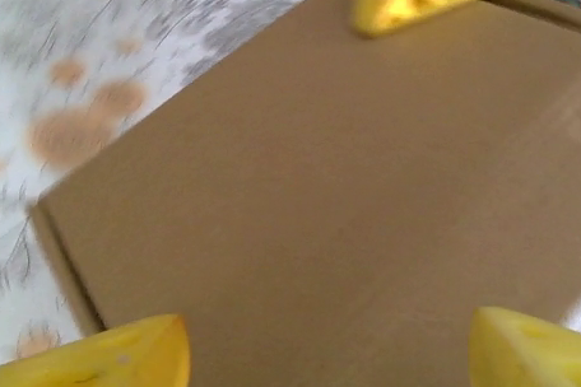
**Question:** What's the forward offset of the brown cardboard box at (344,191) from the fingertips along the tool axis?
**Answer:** About 74 millimetres

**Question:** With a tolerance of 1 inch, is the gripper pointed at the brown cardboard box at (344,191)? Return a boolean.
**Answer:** True

